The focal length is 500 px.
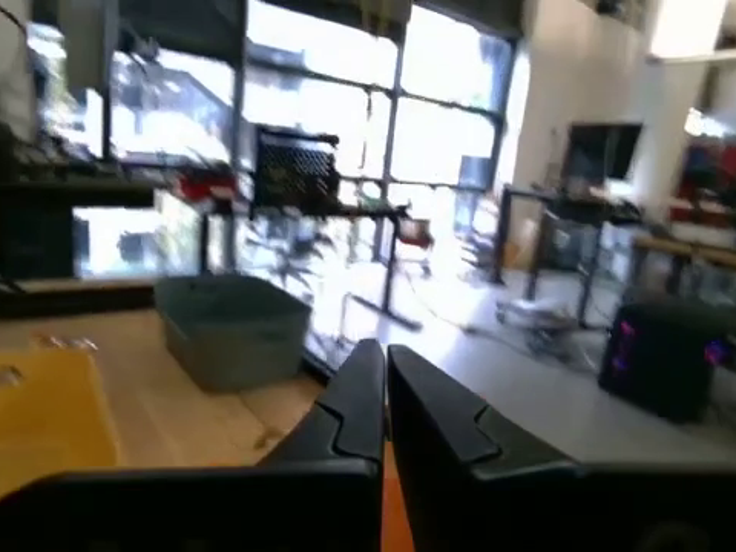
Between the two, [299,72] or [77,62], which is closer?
[77,62]

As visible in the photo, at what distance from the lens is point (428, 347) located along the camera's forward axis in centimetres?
306.5

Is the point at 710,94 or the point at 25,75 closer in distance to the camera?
the point at 25,75

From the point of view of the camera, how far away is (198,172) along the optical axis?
272.8 cm

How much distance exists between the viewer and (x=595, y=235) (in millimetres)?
3270

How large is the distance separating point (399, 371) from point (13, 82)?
3224 mm

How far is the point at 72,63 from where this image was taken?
1.121 m

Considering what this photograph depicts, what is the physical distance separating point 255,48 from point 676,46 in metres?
4.135

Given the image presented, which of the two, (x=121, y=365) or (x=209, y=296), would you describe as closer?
(x=121, y=365)

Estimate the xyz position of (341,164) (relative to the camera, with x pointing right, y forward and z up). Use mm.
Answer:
(-147, 2668, 600)

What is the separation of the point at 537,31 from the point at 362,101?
2.112m

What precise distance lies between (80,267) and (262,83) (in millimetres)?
1882

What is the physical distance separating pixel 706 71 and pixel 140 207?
5.699 meters

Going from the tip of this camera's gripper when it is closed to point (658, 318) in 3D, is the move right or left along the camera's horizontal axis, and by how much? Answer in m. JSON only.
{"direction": "right", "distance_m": 1.468}

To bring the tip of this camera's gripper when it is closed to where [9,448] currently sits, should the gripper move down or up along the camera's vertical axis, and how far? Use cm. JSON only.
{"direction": "down", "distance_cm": 11.9}

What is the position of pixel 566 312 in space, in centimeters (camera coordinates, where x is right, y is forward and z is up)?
(141.1, 357.0, -25.8)

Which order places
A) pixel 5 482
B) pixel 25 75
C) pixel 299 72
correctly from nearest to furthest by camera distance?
1. pixel 5 482
2. pixel 25 75
3. pixel 299 72

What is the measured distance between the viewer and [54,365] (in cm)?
38.9

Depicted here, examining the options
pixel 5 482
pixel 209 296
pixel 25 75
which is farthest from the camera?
pixel 25 75

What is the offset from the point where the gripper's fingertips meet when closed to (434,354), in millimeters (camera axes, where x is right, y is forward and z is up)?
(389, 2857, -453)

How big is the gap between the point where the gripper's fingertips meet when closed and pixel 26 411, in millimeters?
404

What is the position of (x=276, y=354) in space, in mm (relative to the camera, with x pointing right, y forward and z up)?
(-98, 525, -84)

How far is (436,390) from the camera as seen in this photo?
0.079m

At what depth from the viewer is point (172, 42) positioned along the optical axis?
130.29 inches

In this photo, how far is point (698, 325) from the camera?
2425 millimetres

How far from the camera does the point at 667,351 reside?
252.6cm

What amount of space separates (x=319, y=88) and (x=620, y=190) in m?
2.391
